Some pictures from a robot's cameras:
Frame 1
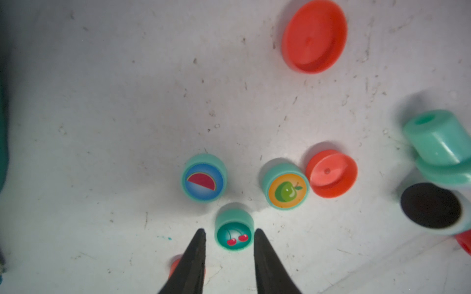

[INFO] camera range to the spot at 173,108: 8.7 cm
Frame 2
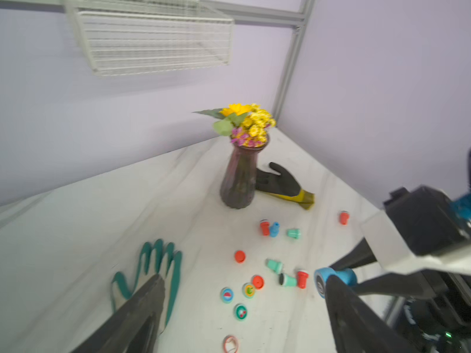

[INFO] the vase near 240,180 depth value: 51.1 cm
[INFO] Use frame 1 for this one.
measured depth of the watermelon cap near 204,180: 9.2 cm
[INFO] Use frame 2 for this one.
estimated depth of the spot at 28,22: 37.0 cm
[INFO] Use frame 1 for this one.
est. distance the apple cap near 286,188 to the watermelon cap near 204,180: 4.7 cm
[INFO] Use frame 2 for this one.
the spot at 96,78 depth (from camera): 47.7 cm
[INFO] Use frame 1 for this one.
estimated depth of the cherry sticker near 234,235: 10.5 cm
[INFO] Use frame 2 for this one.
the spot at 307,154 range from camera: 81.2 cm
